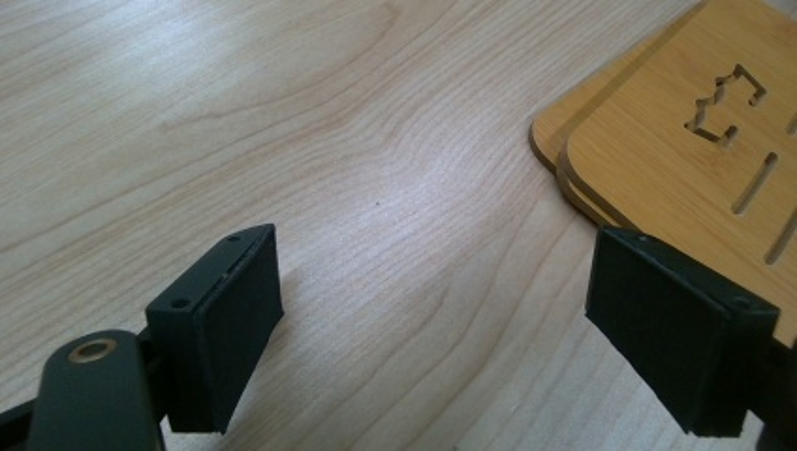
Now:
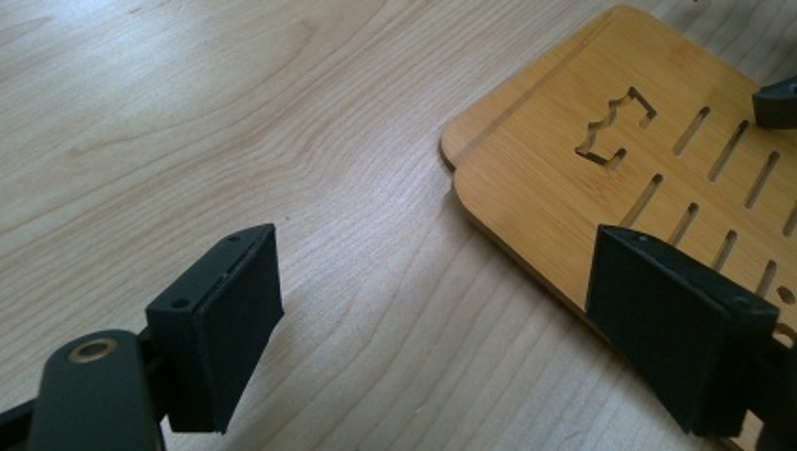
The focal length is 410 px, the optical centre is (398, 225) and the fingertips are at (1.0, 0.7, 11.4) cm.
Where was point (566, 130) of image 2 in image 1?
[674, 105]
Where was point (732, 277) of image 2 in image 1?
out of view
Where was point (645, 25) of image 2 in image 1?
[747, 2]
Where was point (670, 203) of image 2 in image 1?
[788, 183]
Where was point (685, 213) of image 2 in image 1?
out of view
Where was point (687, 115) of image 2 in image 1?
[795, 95]
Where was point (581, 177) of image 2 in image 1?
[693, 153]
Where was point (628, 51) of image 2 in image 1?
[733, 27]
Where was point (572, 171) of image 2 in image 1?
[683, 146]
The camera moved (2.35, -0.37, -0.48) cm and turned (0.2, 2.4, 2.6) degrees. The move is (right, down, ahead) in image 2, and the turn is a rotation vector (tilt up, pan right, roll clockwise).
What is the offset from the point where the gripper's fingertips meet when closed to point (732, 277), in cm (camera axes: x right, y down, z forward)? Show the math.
Match in image 1: out of view, so can't triangulate
Estimated depth ≈ 13.7 cm
Right of the camera = (x - centre x) × depth / focal length = (732 - 398) × 13.7 / 410 = 11.2 cm
Down from the camera = (y - centre y) × depth / focal length = (277 - 225) × 13.7 / 410 = 1.7 cm
From the fingertips = (right, down, depth) - fingertips = (11.2, 1.7, 13.7) - (1.0, 0.7, 11.4) = (10.2, 1.0, 2.3) cm
If I closed now, would that point be between the fingertips? no
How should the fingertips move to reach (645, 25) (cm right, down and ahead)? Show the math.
Match in image 1: (747, 2)
Lens distortion: small
With the camera's turn undone = (747, 2) rotated by (-0.2, -2.4, -2.6) degrees = (708, -3)
Parallax in x = 708 - 645 = 63 px
Pixels from centre = 708 - 398 = 310 px
Depth = (focal length × move right - pixels from centre × move ahead) / parallax = (410 × 2.35 - 310 × (-0.48)) / 63 = (963.5 - (-148.8)) / 63 = 1112.3 / 63 = 17.7 cm
Right of the camera ≈ 10.8 cm
Down from the camera ≈ -8.7 cm
From the fingertips = (right, down, depth) - fingertips = (10.8, -8.7, 17.7) - (1.0, 0.7, 11.4) = (9.8, -9.4, 6.3) cm
If I closed now, would that point be between the fingertips? no
